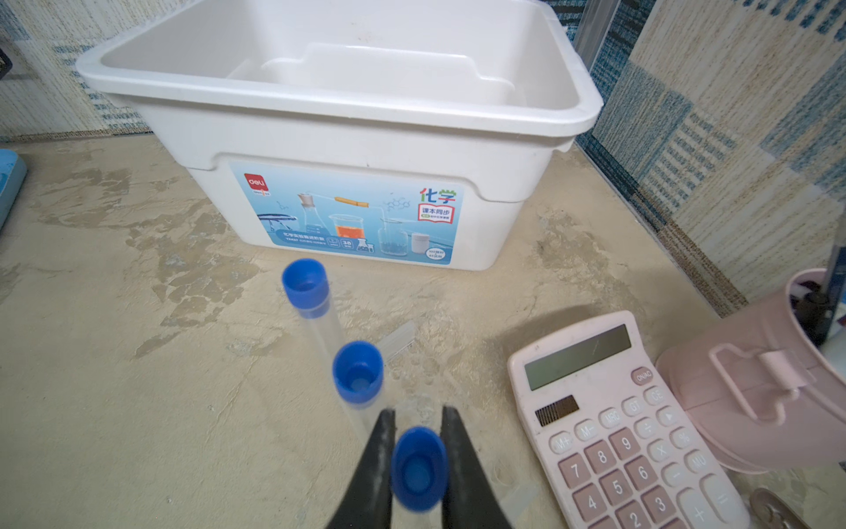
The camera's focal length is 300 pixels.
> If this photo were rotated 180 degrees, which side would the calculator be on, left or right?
left
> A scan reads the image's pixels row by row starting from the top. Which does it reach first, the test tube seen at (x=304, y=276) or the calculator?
the test tube
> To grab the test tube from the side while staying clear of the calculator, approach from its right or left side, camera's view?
left
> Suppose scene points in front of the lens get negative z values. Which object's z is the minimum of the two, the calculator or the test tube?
the calculator
